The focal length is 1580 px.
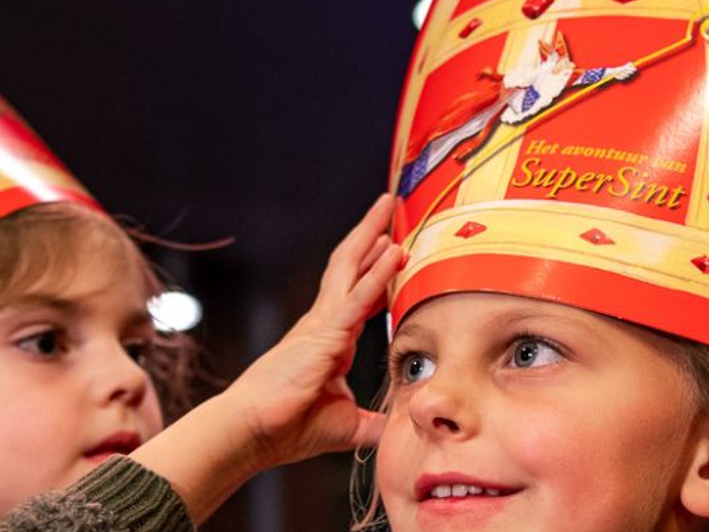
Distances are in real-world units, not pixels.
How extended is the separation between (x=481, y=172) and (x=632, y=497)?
0.82ft

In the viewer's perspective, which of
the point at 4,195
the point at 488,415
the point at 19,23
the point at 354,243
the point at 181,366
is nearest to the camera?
the point at 488,415

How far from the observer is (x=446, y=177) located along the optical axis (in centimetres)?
112

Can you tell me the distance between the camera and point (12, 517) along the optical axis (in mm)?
1086

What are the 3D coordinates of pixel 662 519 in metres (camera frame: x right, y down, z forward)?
(0.20, 0.17, 1.03)

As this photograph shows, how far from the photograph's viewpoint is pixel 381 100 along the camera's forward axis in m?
6.92

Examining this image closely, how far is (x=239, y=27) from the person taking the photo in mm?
6333

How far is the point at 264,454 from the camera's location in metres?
1.20

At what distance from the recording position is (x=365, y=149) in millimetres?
7407

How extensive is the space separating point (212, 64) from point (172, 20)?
407mm

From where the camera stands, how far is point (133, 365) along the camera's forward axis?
4.79 feet

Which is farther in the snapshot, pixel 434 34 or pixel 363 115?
pixel 363 115

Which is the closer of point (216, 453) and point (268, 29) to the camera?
point (216, 453)

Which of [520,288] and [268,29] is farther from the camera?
[268,29]

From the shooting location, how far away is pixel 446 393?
1.01 meters

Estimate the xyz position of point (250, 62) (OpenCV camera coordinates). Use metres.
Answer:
(-0.42, -0.83, 6.62)

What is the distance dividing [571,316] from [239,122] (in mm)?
6180

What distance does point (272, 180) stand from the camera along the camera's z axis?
767 centimetres

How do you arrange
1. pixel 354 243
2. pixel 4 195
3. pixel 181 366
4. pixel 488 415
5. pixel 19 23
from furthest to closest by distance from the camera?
pixel 19 23, pixel 181 366, pixel 4 195, pixel 354 243, pixel 488 415

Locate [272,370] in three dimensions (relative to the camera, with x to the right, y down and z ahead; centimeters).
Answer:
(-6, 8, 120)

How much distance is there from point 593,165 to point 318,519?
24.2ft

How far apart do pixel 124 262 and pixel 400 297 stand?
471 millimetres

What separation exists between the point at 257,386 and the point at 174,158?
6.31 meters
